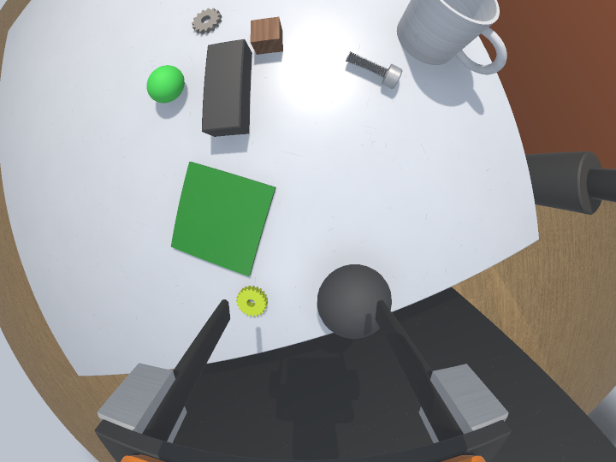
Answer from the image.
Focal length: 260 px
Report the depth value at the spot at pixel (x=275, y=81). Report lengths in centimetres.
21.9cm
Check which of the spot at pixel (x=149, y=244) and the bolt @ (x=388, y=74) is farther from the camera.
the spot at pixel (x=149, y=244)
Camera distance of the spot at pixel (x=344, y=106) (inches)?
8.7in
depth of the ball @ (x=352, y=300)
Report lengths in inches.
7.5in
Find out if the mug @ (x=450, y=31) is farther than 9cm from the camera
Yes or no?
yes
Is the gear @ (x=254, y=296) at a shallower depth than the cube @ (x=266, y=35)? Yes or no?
no
